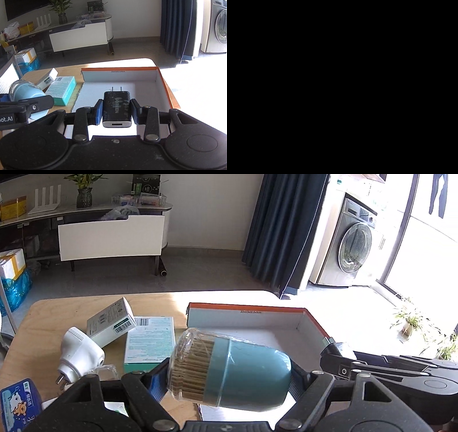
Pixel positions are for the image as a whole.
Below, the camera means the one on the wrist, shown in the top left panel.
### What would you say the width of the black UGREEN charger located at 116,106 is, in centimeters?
2.5

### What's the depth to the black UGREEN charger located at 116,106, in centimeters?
11.5

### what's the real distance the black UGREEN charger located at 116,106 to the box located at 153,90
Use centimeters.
21.9

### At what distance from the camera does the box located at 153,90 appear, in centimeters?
31.1

